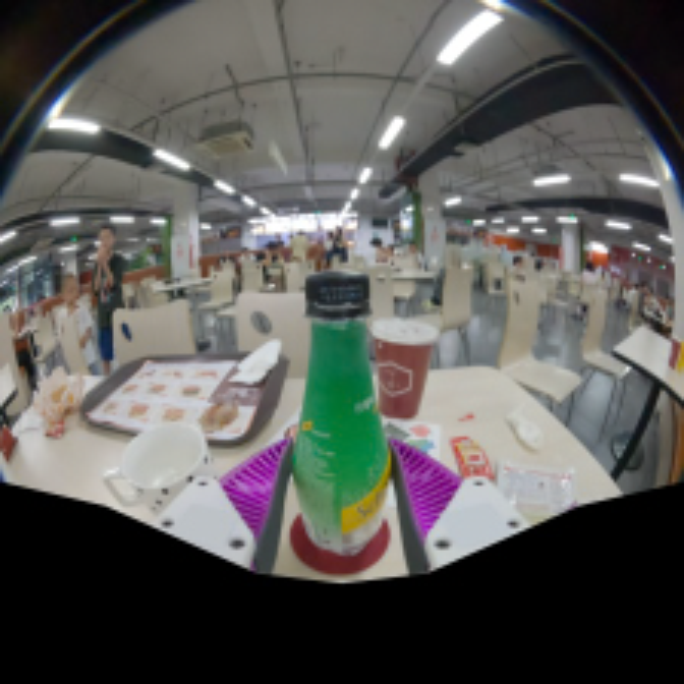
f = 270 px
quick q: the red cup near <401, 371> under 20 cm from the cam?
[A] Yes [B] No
[B]
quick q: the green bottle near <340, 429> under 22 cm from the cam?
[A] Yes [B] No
[A]
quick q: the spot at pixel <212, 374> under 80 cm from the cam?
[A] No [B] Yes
[B]
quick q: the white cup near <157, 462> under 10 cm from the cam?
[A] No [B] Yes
[A]
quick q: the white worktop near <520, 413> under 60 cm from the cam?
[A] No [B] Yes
[B]
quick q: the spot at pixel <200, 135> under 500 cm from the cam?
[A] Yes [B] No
[A]
